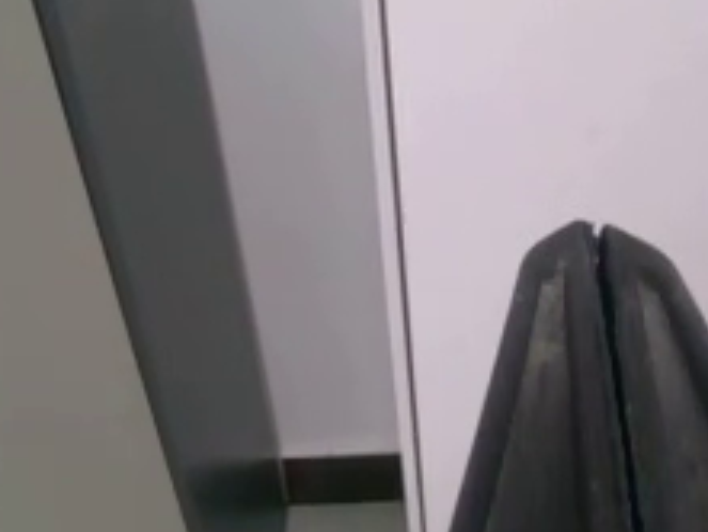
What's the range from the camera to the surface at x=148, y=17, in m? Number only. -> 0.740
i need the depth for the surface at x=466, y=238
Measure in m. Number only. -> 0.656
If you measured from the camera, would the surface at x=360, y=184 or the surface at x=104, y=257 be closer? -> surface at x=104, y=257
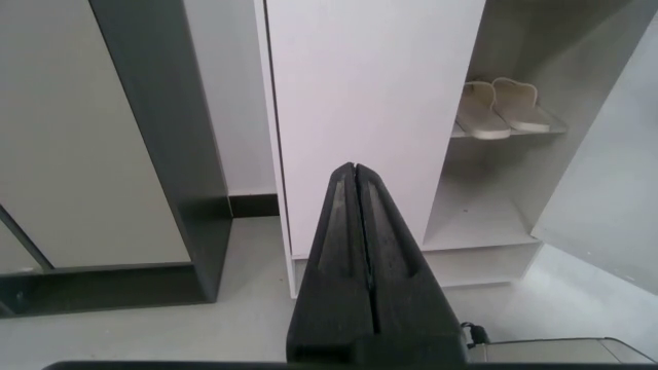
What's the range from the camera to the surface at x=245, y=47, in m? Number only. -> 0.657
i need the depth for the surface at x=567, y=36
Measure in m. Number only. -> 0.565
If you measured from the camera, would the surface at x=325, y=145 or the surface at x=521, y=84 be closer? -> surface at x=325, y=145
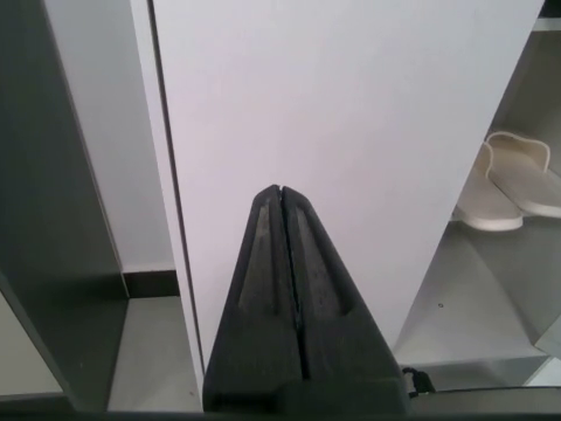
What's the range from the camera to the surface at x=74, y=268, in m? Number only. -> 0.499
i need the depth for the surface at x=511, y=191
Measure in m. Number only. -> 0.486
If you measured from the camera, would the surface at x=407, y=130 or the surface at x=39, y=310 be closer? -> surface at x=407, y=130
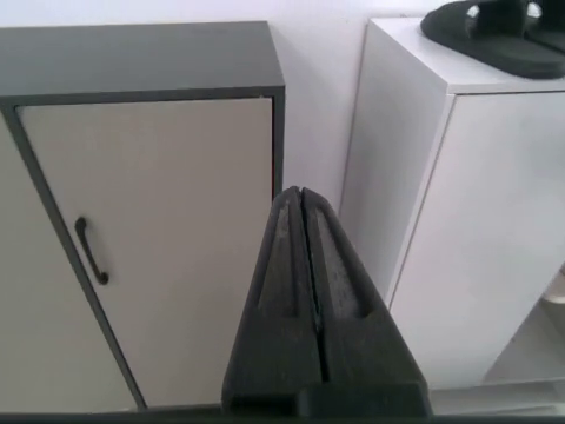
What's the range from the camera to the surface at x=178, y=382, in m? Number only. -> 0.670
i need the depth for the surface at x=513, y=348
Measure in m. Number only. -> 0.873
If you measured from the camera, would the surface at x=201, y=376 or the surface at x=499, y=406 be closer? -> surface at x=201, y=376
